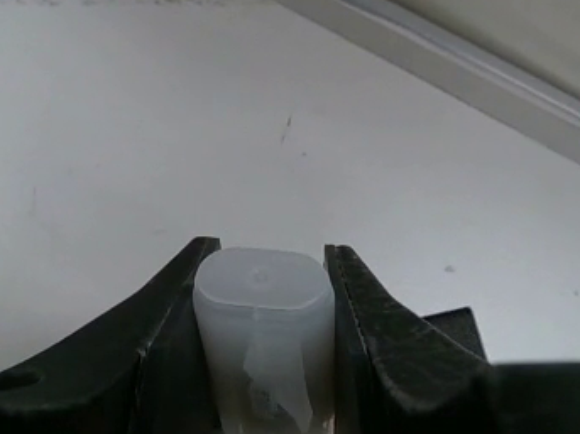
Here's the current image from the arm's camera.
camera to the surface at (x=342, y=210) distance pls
Estimated at 344 mm.

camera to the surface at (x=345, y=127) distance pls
Estimated at 357 mm.

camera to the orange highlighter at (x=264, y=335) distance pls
Estimated at 113 mm.

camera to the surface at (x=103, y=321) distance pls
Estimated at 99 mm.

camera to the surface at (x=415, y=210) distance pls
Estimated at 349 mm.

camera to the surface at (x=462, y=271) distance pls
Estimated at 343 mm.

